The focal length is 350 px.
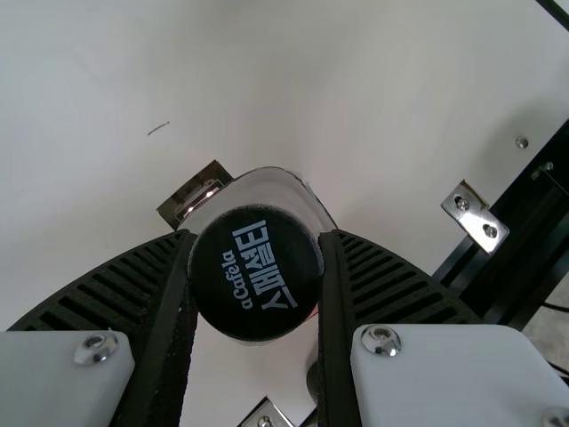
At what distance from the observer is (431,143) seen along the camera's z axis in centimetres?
35.4

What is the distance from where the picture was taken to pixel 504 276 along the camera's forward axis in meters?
0.344

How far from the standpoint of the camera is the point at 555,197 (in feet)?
1.191

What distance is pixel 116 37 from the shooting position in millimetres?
329

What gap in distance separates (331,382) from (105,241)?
0.288 metres

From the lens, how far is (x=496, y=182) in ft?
1.170

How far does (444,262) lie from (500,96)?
0.193 m

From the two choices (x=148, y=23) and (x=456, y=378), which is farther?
(x=148, y=23)

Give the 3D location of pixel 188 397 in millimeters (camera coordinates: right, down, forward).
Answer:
(-82, 161, 292)

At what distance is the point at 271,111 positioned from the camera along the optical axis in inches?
13.28

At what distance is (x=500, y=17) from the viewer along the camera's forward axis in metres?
0.385

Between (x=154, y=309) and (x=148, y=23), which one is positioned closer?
(x=154, y=309)

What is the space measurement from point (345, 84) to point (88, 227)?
0.278 meters

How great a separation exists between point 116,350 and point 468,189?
0.364 m

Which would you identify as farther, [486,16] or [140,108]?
[486,16]

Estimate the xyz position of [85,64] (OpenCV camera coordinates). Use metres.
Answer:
(-0.186, -0.135, 0.322)

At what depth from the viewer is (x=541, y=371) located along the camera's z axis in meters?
0.061

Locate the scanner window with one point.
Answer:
[196, 195]
